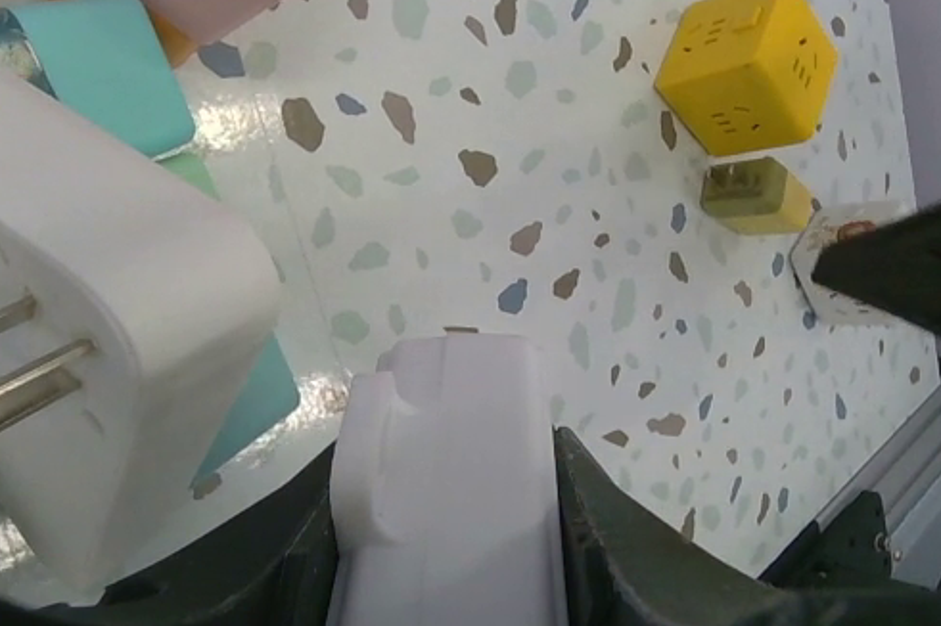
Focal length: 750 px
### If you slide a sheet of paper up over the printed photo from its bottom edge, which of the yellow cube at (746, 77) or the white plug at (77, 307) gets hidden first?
the white plug

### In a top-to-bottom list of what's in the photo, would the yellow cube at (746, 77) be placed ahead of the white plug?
yes

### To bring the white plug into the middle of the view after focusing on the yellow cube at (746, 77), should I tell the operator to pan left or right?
left

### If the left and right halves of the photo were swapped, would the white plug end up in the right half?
yes

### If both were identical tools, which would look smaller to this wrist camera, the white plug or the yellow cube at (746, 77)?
the yellow cube

